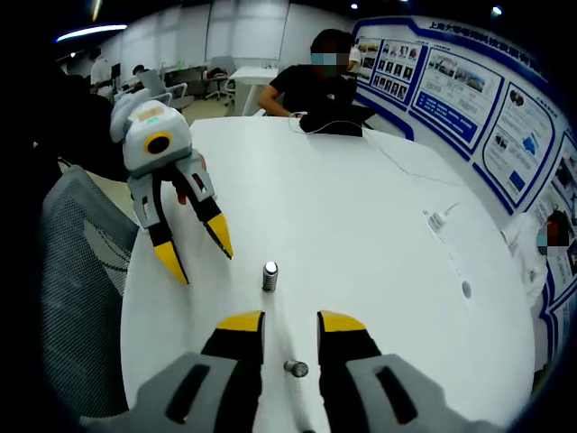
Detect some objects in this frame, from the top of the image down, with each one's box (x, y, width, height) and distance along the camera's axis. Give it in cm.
- gray office chair: [204, 56, 32, 49], 262.4 cm
- white desk: [230, 66, 49, 50], 141.3 cm
- black laptop: [299, 105, 77, 32], 54.8 cm
- white desk: [121, 117, 414, 316], 31.7 cm
- silver metal bolt: [262, 262, 17, 30], 18.0 cm
- silver metal bolt: [284, 360, 24, 18], 12.2 cm

